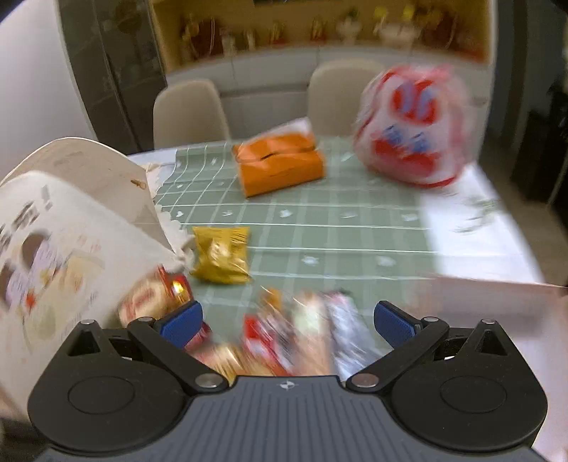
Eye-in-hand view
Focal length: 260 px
* **the table at pixel (355, 234) distance from lens:** 14.7 inches
* **snacks pixel:** (312, 336)
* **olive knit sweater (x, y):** Not in view
